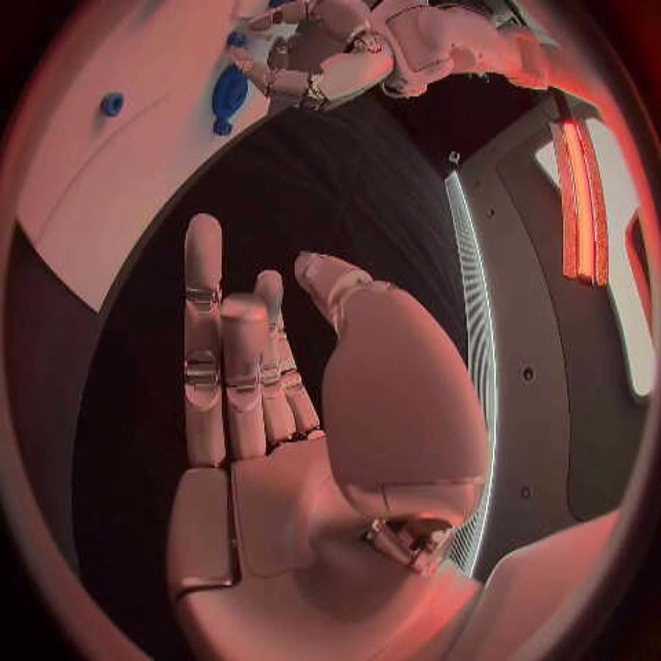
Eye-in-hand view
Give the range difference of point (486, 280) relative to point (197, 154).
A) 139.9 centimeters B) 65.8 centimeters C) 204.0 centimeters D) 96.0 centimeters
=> A
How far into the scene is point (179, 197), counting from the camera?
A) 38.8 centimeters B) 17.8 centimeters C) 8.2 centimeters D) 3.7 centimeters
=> B
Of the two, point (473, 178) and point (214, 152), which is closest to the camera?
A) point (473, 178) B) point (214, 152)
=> B
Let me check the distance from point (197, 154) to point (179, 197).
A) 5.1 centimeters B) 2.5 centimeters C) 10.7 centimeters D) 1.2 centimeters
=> A
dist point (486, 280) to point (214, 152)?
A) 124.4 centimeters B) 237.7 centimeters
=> B
